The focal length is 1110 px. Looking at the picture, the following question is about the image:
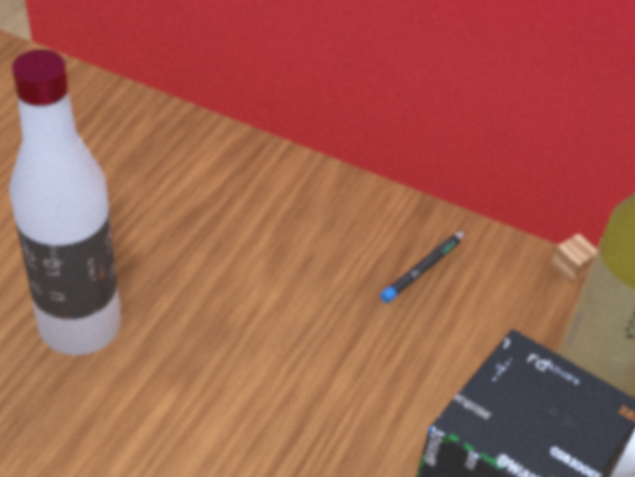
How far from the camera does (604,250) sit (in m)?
0.694

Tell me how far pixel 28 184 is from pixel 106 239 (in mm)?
72

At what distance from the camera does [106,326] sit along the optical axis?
2.519 feet

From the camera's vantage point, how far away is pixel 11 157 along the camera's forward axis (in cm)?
90.4

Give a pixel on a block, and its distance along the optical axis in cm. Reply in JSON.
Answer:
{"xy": [574, 259], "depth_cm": 83.6}

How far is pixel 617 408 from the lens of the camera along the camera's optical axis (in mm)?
511

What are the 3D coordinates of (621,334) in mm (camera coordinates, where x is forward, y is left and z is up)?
(712, -191, -61)

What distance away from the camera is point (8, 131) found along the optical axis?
92.4cm

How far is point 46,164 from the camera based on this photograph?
656mm

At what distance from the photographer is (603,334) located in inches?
28.39

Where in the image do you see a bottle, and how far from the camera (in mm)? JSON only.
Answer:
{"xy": [62, 213], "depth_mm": 672}

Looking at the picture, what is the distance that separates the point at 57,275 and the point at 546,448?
353mm

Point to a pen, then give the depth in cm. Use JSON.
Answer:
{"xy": [421, 268], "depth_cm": 83.9}

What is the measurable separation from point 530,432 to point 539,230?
596 mm

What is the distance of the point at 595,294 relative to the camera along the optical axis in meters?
0.712

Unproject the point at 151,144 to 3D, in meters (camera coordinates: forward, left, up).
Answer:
(0.925, 0.138, 0.078)
